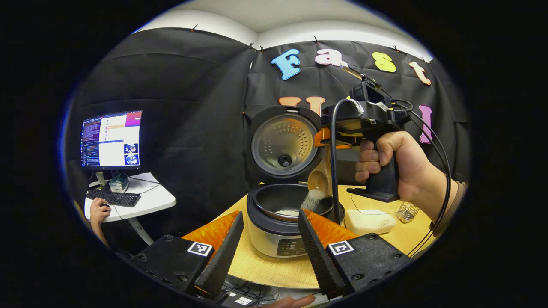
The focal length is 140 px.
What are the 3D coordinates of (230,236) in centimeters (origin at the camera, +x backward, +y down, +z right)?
(-9.0, 7.6, -3.5)

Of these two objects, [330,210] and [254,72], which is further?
[254,72]

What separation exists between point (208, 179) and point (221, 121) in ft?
1.50

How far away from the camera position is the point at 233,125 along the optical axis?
0.92m

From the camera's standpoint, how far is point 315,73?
0.76 m

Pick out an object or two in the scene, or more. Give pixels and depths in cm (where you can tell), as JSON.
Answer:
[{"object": "monitor", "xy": [111, 139]}, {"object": "side table", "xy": [144, 199]}, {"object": "wooden table", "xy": [274, 269]}, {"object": "wire chopstick holder", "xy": [406, 210]}, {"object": "wooden spoon", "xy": [319, 179]}, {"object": "rice cooker", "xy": [278, 231], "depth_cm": 19.0}]

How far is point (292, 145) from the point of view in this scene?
38.0cm

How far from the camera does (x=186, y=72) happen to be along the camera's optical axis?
0.57 m

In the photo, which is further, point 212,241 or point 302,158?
point 302,158

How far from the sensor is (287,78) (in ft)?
2.80

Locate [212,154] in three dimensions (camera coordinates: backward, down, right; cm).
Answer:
(-83.7, -0.8, -40.3)

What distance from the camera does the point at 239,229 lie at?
116mm

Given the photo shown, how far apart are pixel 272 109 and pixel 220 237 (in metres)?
0.30

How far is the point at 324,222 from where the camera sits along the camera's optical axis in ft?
0.35

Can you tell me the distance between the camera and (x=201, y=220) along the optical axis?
0.80 m

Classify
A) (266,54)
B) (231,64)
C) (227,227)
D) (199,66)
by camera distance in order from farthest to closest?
(266,54), (231,64), (199,66), (227,227)

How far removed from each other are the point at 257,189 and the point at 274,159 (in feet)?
0.35

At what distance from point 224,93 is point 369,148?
0.95 metres
